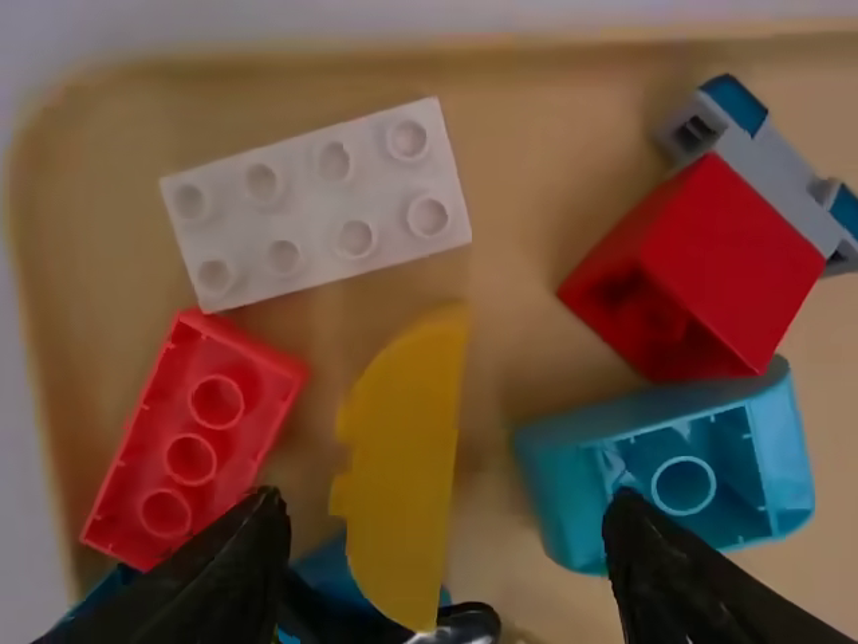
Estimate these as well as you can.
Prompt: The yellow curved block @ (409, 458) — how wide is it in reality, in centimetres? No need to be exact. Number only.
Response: 2

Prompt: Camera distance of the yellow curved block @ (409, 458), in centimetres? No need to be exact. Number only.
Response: 10

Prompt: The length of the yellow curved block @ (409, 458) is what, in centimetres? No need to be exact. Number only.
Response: 6

